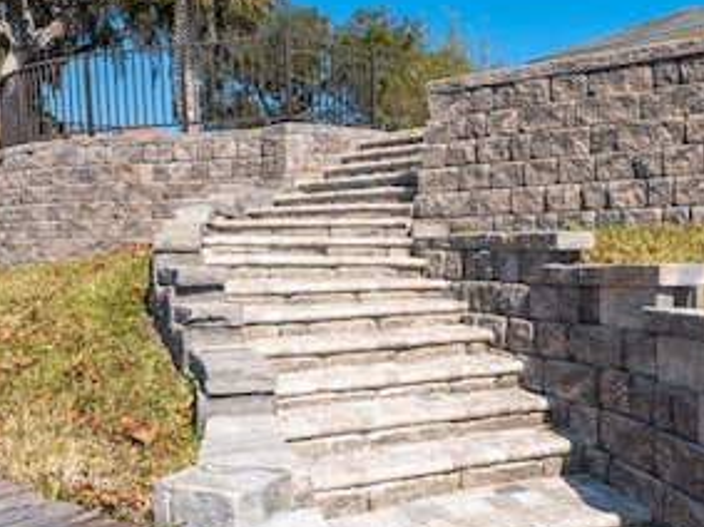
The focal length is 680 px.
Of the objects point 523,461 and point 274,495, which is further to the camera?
point 523,461

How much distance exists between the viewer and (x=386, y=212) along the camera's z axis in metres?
7.47

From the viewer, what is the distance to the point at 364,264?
624cm

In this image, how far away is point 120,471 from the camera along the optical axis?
274 cm

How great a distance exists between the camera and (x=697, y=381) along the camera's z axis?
11.0 ft

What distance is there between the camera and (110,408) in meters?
3.80

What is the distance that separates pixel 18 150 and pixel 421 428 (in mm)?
9787

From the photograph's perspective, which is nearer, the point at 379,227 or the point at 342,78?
the point at 379,227

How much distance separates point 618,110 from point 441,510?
13.6 feet

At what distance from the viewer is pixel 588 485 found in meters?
4.09

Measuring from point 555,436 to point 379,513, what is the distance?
137cm

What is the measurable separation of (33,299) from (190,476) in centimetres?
579

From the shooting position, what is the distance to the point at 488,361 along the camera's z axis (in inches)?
200

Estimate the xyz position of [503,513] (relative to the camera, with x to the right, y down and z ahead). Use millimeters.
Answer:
(856, 1386, 3741)

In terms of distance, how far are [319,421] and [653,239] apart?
307 cm

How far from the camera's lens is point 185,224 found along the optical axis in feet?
20.0

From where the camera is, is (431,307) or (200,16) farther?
(200,16)

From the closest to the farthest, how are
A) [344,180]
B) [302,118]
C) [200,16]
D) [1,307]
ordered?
[1,307] < [344,180] < [302,118] < [200,16]

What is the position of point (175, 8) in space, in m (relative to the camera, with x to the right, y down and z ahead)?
(-3.68, -5.43, 14.88)

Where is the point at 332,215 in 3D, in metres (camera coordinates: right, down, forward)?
(-0.19, -0.54, 7.63)

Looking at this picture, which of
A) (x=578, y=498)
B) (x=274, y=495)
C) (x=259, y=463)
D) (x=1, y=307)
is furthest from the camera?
(x=1, y=307)

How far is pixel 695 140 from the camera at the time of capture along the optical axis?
575cm

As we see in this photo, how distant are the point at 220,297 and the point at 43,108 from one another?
27.7ft
